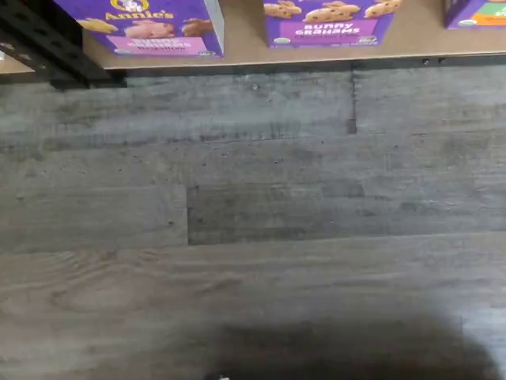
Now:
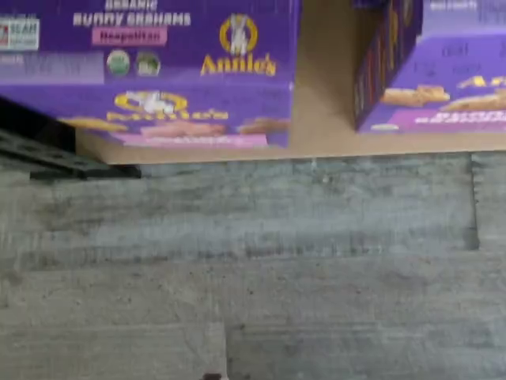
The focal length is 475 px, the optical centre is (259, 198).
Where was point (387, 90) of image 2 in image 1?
[264, 5]
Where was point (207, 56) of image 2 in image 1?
out of view
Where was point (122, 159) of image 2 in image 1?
[113, 65]
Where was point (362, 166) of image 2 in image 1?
[280, 78]
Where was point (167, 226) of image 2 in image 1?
[145, 120]
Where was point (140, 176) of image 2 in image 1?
[126, 85]
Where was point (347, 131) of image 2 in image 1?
[262, 47]
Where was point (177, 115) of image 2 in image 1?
[144, 15]
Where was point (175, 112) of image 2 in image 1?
[143, 11]
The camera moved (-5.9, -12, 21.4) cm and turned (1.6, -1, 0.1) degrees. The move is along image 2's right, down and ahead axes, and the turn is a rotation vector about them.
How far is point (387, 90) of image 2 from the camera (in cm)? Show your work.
In image 1: (264, 5)
Lens distortion: small
With the camera's turn undone = (264, 5) rotated by (-1.6, 1, -0.1) degrees = (272, 20)
Disparity in x = 272 - 387 = -115 px
Pixels from centre = 272 - 259 = 13 px
Depth = (focal length * move right - pixels from centre * move ahead) / disparity = (475 * (-5.9) - 13 * 21.4) / (-115) = (-2802.5 - 278.2) / (-115) = -3080.7 / (-115) = 26.8 cm
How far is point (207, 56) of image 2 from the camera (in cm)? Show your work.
In image 1: out of view, so can't triangulate
Estimated depth ~ 19.7 cm
